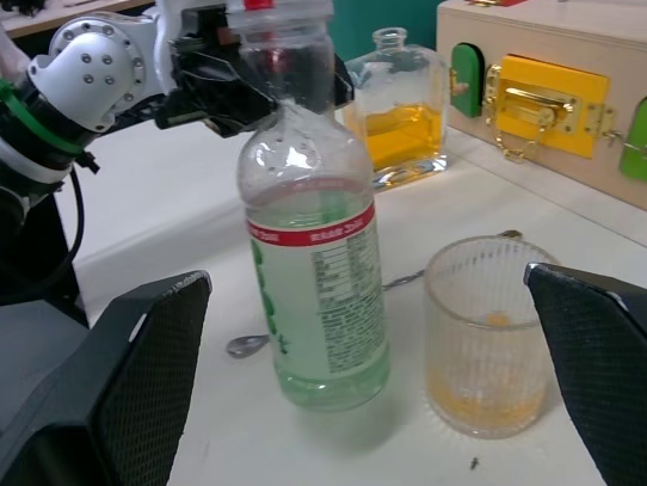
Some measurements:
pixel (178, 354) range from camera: 8.2 cm
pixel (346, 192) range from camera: 19.7 cm
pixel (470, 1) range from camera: 49.0 cm
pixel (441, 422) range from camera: 27.2 cm
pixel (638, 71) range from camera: 35.2 cm
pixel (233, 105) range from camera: 22.7 cm
